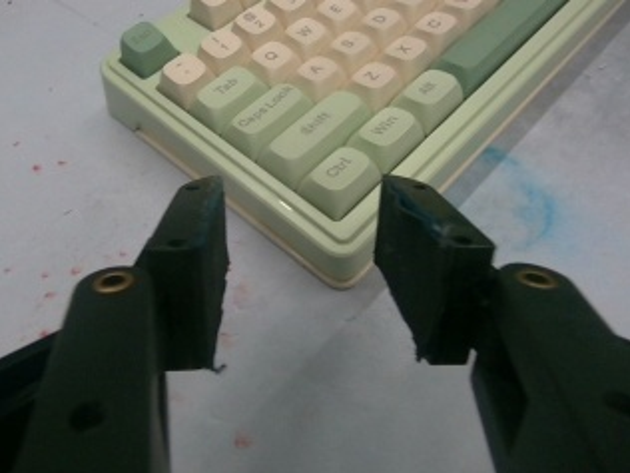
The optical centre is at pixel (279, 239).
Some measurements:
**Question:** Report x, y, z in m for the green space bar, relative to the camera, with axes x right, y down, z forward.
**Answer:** (0.075, -0.070, 0.158)

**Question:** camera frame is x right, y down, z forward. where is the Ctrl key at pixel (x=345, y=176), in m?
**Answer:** (0.021, -0.020, 0.135)

